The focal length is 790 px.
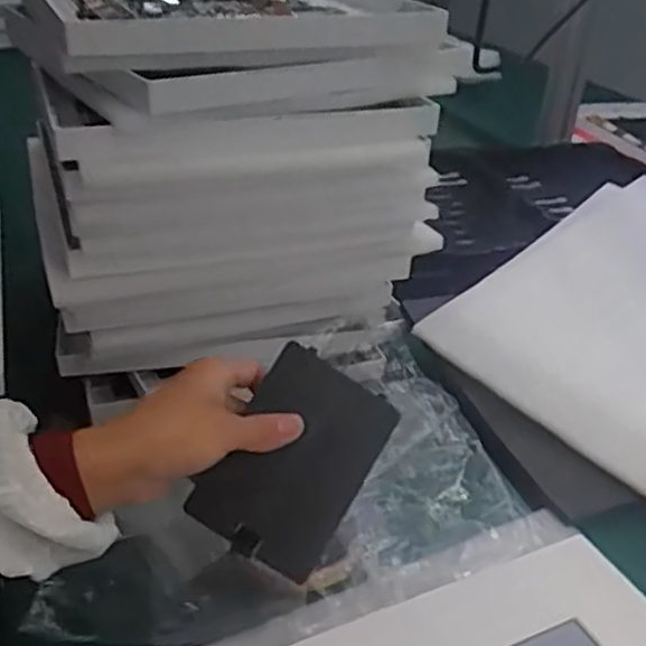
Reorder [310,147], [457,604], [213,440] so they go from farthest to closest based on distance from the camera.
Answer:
[310,147] > [457,604] > [213,440]

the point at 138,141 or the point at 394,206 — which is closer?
the point at 138,141

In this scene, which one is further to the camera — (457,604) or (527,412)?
(527,412)

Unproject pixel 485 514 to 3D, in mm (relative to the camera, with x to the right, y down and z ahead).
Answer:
(116, 136, 561)

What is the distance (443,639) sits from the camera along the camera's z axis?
0.445 m

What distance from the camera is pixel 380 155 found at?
52.4cm

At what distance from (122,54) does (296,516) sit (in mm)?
300

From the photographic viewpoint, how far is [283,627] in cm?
46.2

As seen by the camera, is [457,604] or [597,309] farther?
[597,309]

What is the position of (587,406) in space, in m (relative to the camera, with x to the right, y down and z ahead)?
(0.206, 0.065, 0.614)

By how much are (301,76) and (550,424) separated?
1.037 ft

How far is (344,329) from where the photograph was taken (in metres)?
0.646

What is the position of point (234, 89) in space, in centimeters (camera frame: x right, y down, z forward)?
(-5.5, -14.5, 48.6)

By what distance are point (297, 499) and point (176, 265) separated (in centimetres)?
18.3

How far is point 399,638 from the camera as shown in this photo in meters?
0.442

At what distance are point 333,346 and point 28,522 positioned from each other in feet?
1.061

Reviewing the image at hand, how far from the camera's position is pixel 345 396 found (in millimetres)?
475

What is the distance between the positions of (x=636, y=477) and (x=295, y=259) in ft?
0.966

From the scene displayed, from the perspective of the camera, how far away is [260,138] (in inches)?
19.81

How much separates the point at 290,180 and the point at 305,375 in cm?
12.9

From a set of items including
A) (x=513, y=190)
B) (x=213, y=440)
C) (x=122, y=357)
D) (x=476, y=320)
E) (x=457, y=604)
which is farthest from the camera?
(x=513, y=190)

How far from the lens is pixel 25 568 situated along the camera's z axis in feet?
1.221

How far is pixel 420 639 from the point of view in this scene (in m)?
0.443
